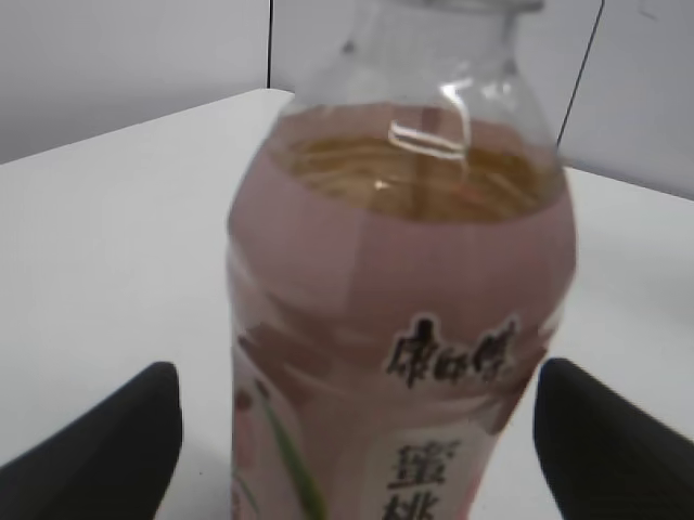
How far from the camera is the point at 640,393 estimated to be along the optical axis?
289 millimetres

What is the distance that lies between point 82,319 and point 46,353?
30mm

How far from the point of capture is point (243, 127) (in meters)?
0.582

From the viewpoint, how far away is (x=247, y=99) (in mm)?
671

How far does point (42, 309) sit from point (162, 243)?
0.091m

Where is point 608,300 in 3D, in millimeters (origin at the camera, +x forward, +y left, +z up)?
(362, -176, -39)

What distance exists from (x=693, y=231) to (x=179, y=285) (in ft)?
1.405

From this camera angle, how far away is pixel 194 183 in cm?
45.4

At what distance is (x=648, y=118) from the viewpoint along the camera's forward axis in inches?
20.59

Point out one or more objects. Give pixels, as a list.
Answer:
- bottle (401,294)

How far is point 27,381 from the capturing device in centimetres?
25.3

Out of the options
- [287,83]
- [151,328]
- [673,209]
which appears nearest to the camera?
[151,328]

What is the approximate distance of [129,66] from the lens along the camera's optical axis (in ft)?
1.895

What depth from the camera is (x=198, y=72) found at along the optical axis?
2.132ft

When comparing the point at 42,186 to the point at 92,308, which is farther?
the point at 42,186

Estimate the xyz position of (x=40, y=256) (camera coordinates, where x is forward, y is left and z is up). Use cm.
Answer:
(34.0, 19.4, -0.9)

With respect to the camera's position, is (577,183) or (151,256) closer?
(151,256)

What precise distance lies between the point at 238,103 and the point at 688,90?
1.564 ft
